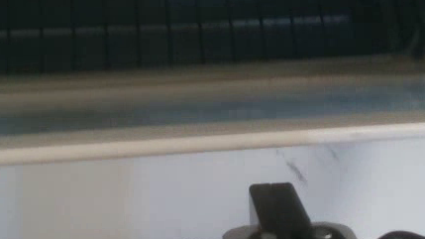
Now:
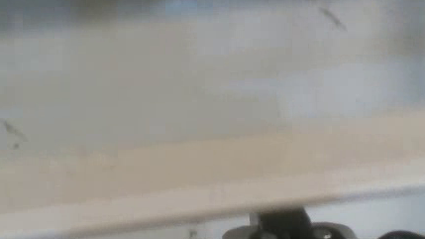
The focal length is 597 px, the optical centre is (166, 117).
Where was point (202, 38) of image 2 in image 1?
[184, 185]
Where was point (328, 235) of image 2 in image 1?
on the gripper
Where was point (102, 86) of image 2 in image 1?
[98, 226]
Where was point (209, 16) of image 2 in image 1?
[191, 165]
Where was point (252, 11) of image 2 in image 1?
[227, 163]
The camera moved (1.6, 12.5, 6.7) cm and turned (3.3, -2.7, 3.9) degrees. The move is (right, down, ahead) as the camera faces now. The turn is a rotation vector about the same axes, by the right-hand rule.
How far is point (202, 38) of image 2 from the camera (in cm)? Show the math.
Same point in image 1: (184, 185)
Lens distortion: small
Corrected for the turn = (184, 185) rotated by (-3.3, 2.7, -3.9) degrees = (218, 218)
Shift in y = 218 - 38 = 180 px
Pixels from centre = 218 - 117 = 101 px
Depth = (focal length * move down - pixels from centre * move ahead) / shift = (597 * 12.5 - 101 * 6.7) / 180 = (7462.5 - 676.7) / 180 = 6785.8 / 180 = 37.7 cm
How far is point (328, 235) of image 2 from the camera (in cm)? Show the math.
Same point in image 1: it moves with the camera, so can't triangulate
Depth by eye ~ 13.8 cm
